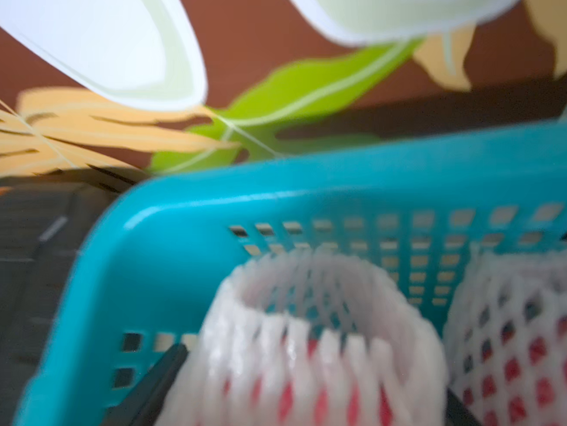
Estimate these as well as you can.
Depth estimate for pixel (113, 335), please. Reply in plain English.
Along the camera's viewing axis, pixel (113, 335) is 10 centimeters out.
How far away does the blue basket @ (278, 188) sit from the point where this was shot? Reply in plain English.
The distance between the camera and the blue basket @ (278, 188) comes out to 9 centimeters.
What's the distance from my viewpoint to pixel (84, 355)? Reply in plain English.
As far as I can tell, pixel (84, 355) is 10 centimeters from the camera.
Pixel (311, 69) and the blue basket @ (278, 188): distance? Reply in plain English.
The estimated distance from the blue basket @ (278, 188) to pixel (311, 69) is 5 centimeters.
